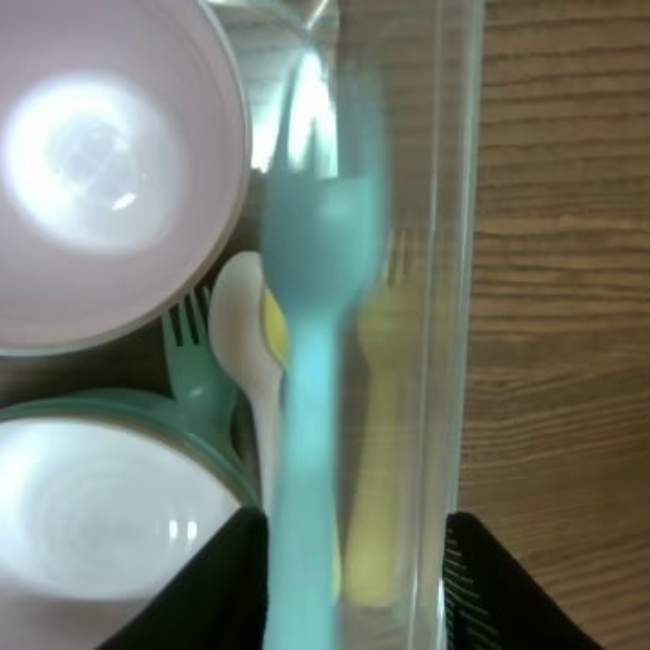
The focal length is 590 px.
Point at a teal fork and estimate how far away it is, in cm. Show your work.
Location: (203, 385)
Edge pixels: (169, 372), (216, 359)
Size in the image = sqrt((216 - 169)^2 + (372 - 359)^2) = 49 px
Physical size: about 1.9 cm
Distance from the camera = focal length * physical size / size in the image = 590 * 1.9 / 49 = 22.9 cm
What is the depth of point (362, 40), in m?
0.223
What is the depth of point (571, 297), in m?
0.267
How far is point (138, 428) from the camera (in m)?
0.163
